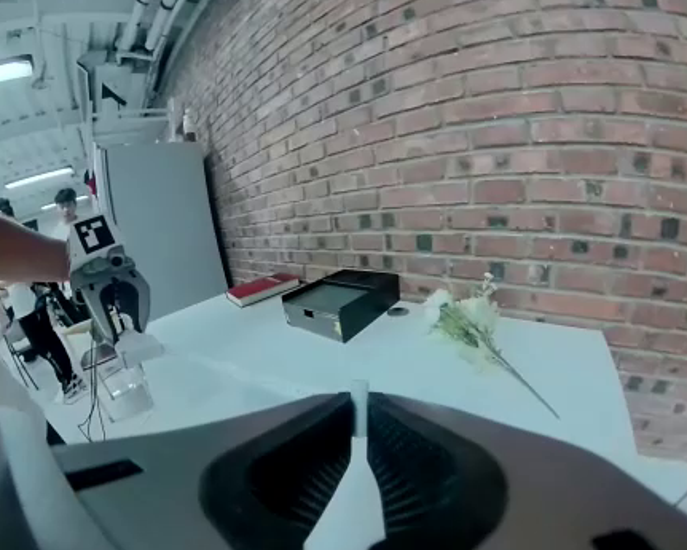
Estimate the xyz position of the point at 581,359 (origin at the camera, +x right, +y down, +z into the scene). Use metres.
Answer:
(0.412, 0.148, 0.293)

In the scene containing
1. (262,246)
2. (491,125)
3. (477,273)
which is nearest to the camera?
(491,125)

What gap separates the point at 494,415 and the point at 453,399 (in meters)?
0.06

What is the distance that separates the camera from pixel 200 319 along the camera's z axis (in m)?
0.74

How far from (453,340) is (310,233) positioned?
1.971ft

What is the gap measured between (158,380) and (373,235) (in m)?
0.64

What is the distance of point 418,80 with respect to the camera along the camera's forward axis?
45.6 centimetres

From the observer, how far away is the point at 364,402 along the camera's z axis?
0.351 feet

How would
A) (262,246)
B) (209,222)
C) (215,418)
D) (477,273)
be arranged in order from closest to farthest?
(215,418), (477,273), (262,246), (209,222)

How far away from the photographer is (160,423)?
318mm

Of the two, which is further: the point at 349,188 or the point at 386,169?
the point at 349,188

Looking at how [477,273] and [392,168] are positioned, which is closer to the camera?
[477,273]

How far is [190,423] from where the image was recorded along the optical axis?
0.32 meters

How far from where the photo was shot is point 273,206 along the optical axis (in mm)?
954

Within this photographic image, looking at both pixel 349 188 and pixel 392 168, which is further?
pixel 349 188

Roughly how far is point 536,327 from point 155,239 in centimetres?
150.5

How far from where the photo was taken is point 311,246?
2.836 feet

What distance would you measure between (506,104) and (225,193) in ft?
4.24

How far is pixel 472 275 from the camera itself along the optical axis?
0.52 m

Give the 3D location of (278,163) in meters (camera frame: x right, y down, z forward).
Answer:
(-0.252, -0.423, 0.863)

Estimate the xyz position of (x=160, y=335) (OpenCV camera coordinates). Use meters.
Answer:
(-0.575, 0.185, 0.651)

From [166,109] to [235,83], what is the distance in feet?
3.29

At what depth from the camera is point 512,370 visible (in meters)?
0.32
